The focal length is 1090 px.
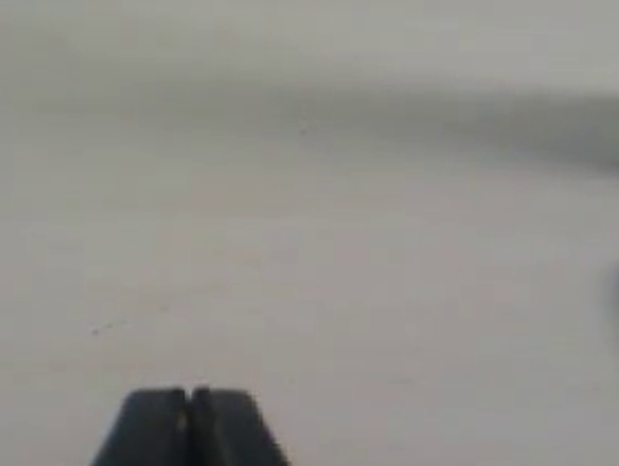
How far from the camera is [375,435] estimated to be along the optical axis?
1.157 feet

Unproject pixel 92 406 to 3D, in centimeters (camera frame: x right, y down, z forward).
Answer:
(-7.0, 5.6, 35.0)

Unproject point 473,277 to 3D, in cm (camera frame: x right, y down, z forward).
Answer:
(6.0, 1.6, 41.8)

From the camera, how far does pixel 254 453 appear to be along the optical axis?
0.333 ft

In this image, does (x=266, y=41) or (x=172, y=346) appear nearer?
(x=172, y=346)

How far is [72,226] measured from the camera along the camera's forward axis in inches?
16.53

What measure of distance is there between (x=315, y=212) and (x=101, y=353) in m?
0.113

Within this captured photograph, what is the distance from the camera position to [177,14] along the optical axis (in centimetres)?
56.6

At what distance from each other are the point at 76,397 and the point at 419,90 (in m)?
0.246

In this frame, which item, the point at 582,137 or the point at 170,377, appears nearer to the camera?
the point at 170,377

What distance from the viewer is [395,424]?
0.358 metres

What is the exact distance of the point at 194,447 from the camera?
0.101 m

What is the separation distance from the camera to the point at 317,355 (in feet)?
1.240

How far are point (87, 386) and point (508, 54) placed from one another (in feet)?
0.983

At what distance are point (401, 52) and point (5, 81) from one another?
19.7cm

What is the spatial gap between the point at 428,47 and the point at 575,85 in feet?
0.238

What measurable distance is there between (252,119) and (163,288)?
0.122m

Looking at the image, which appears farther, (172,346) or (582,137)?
(582,137)

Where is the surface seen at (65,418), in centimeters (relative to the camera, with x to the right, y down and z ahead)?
(-7.7, 5.9, 34.5)

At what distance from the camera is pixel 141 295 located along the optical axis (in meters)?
0.393

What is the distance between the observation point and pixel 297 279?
1.337 feet
